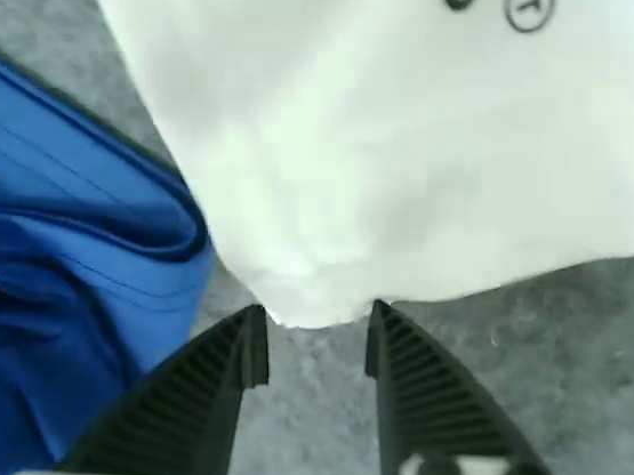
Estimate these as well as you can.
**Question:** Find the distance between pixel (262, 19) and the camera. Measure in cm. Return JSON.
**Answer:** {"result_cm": 11.3}

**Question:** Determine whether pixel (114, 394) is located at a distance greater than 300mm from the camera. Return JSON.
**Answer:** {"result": false}

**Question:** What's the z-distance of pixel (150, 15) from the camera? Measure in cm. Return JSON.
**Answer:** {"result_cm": 11.2}

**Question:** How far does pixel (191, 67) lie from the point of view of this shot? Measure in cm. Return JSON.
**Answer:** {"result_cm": 11.7}

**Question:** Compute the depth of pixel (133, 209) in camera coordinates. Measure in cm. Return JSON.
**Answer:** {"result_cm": 13.1}

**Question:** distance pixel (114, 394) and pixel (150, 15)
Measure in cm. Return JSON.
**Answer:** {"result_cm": 9.5}

